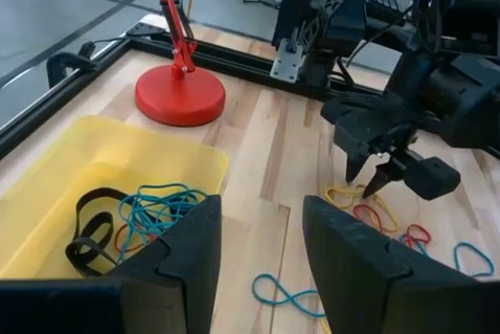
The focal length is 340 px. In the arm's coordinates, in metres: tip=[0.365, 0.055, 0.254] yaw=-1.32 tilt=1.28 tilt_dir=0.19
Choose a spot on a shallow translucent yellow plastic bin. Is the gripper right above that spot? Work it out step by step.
Shallow translucent yellow plastic bin: pixel (106, 153)
Spot straight below the gripper: below the image
Offset right in the image ≈ -0.137 m
Offset up in the image ≈ 0.270 m
Image right, in the arm's axes = (cos(yaw), sin(yaw)) = (cos(-1.32), sin(-1.32)) = (0.248, -0.969)
Image up, in the arm's axes = (-sin(yaw), cos(yaw)) = (0.969, 0.248)
Move = offset right × image right + offset up × image up = -0.137 × (0.248, -0.969) + 0.270 × (0.969, 0.248) = (0.228, 0.200) m
New position = tip + move = (0.365, 0.055) + (0.228, 0.200) = (0.593, 0.255) m
Distance to move = √(0.228² + 0.200²) = 0.303 m
Lined up (within 0.02 m)? 0.303 ≥ 0.02, so no
